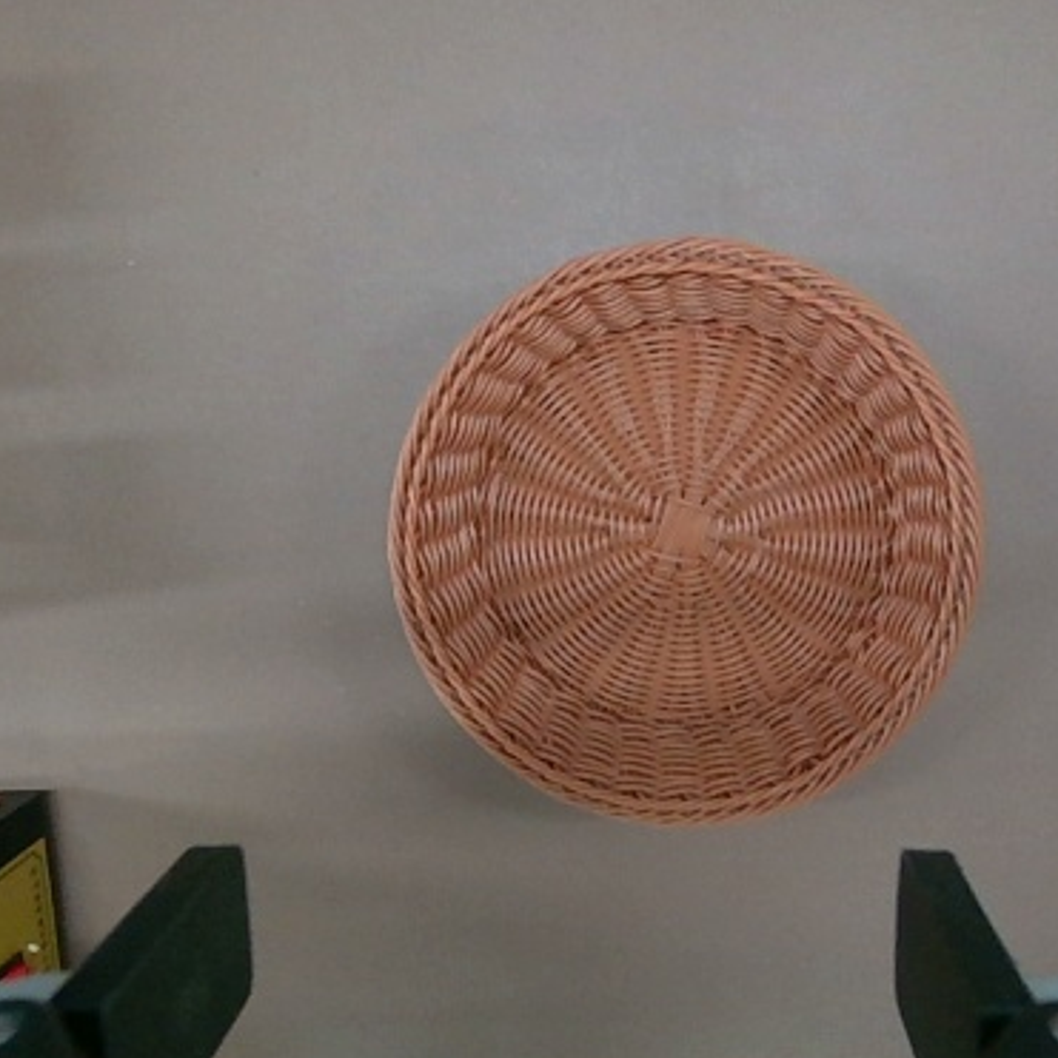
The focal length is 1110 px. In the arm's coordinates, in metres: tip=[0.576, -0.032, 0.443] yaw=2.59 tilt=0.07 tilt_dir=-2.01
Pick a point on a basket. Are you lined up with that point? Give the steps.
Basket: at (685, 529)
Going straight down, the gripper lands at: (643, 533)
Offset right in the picture ≈ 0.022 m
Offset up in the picture ≈ 0.002 m
Picture right, in the arm's axes = (cos(yaw), sin(yaw)) = (cos(2.59), sin(2.59)) = (-0.852, 0.524)
Picture up, in the arm's axes = (-sin(yaw), cos(yaw)) = (-0.524, -0.852)
Move = offset right × picture right + offset up × picture up = 0.022 × (-0.852, 0.524) + 0.002 × (-0.524, -0.852) = (-0.020, 0.010) m
Target = tip + move = (0.576, -0.032) + (-0.020, 0.010) = (0.556, -0.022) m
Length of the move = √((-0.020)² + 0.010²) = 0.022 m
Lined up (within 0.02 m)? 0.022 ≥ 0.02, so no
